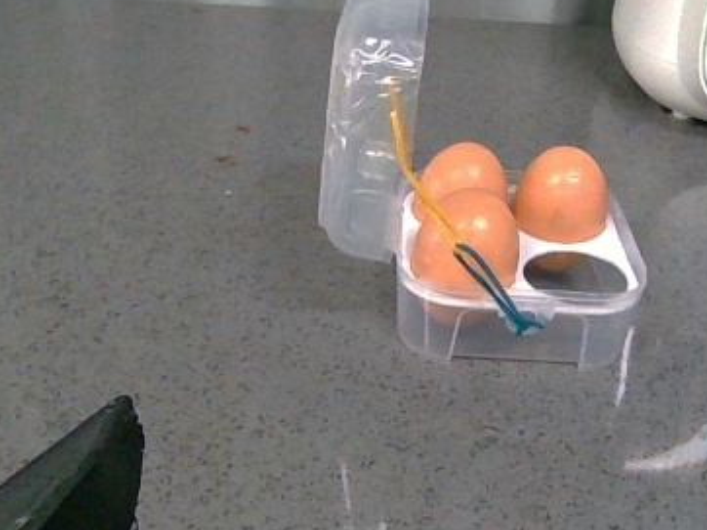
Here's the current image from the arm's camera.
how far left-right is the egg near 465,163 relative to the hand Around 2.4 cm to the right.
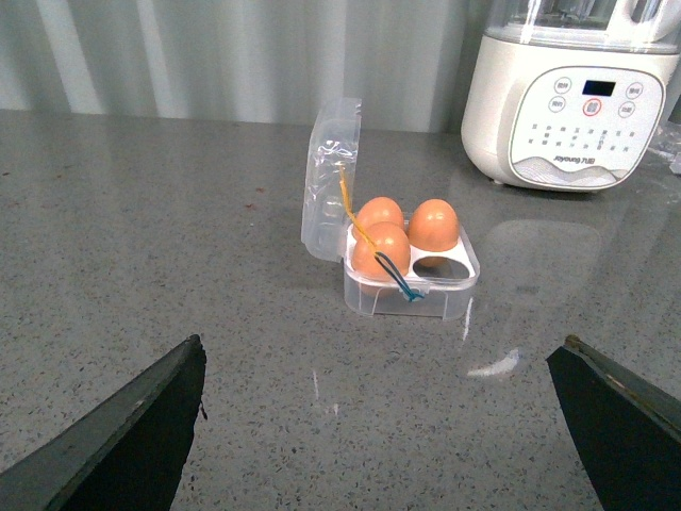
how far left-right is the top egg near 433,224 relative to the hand Around 6.3 cm to the right.
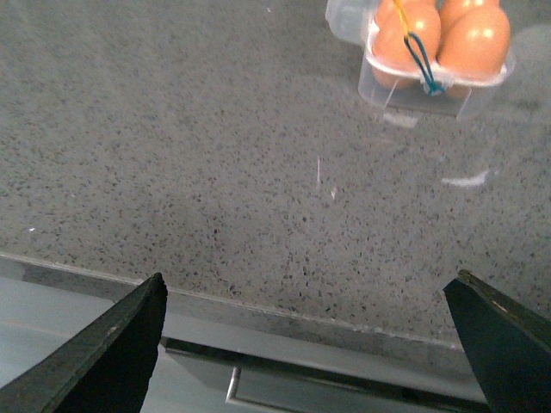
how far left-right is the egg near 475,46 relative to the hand Around 12.0 cm to the right.
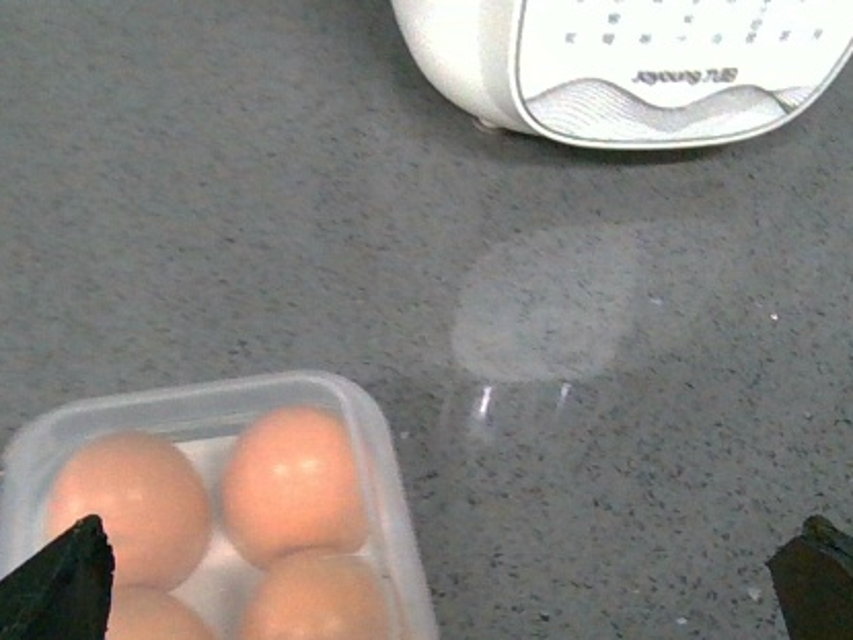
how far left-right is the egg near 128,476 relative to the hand Around 6.5 cm to the left.
